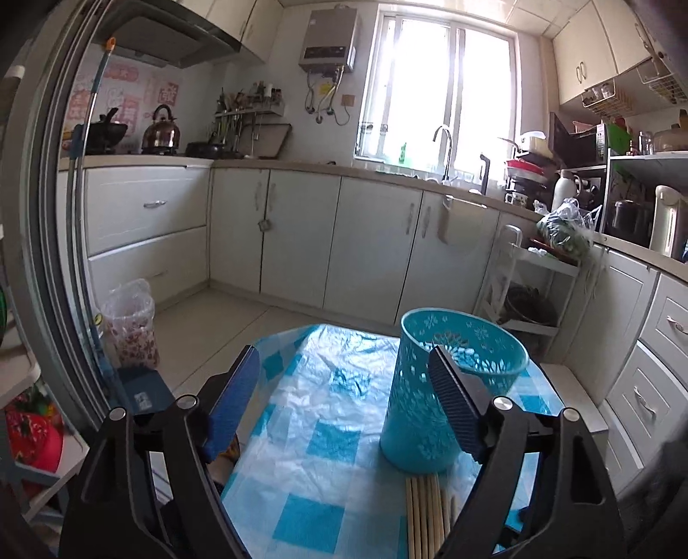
Question: distance camera the blue-and-white checked table at (318, 442)
[inches] Number only.
Answer: 10.0

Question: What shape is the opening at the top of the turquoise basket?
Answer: Round.

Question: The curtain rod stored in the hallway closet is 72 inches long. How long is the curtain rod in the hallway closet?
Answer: 72 inches.

Question: Which of pixel (271, 255) or the bagged waste bin at (129, 327) is the shorter distance from the camera?
Answer: bagged waste bin at (129, 327)

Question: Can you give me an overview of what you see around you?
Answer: I'm in a kitchen with white cabinets along the walls and a bright window above the counter. In front of me is a table with a blue-and-white checked cover, holding a turquoise perforated basket and some thin wooden sticks. A kettle and a wok sit on the counter to the left, and a white rack stands by the cabinets to the right.

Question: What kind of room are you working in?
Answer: A kitchen.

Question: Along the camera's depth axis, how much farther is the white rack at (552, 264) than the turquoise perforated utensil holder at (413, 408)? [inches] Number only.
Answer: 21.6

